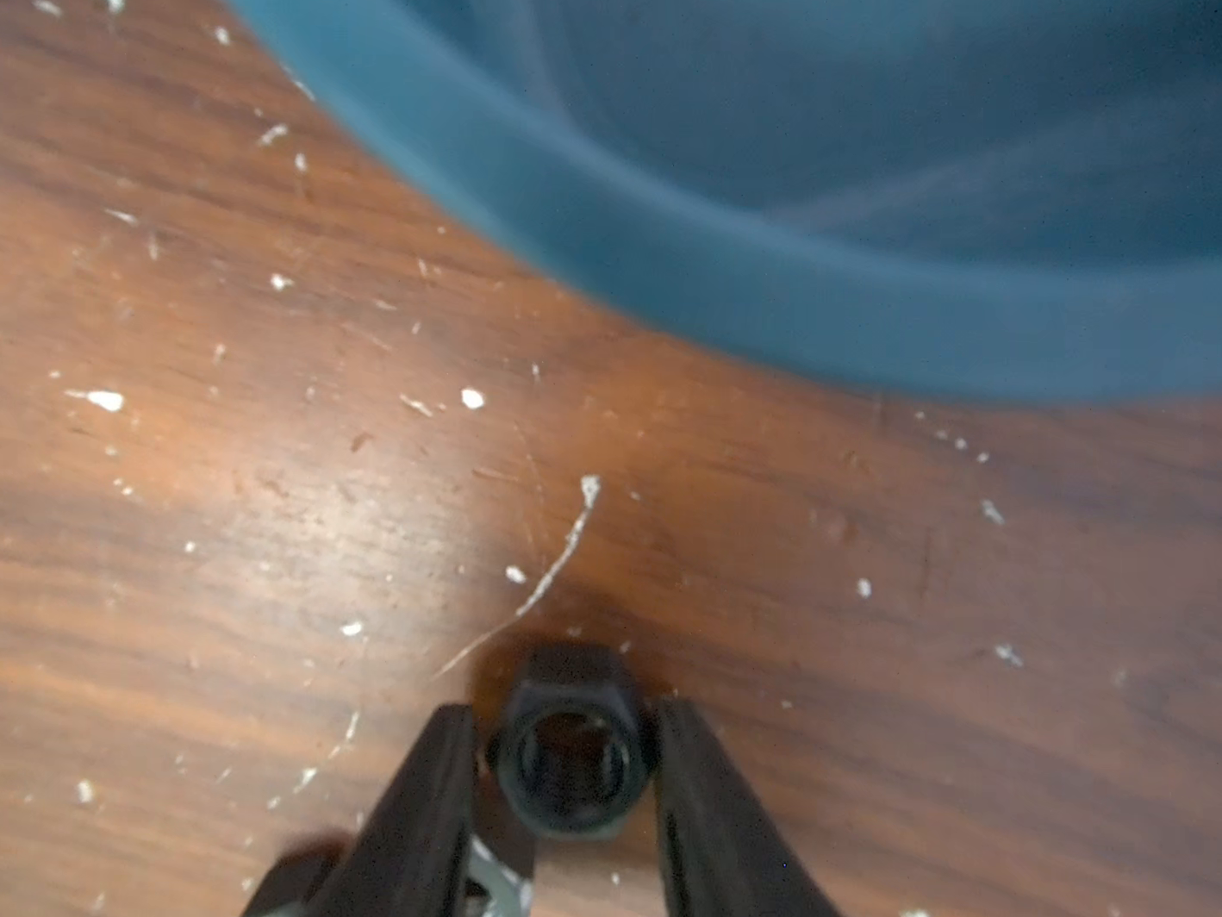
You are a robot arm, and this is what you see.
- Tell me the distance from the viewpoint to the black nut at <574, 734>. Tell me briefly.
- Roughly 10 centimeters.
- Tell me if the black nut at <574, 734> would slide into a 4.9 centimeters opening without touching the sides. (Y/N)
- Y
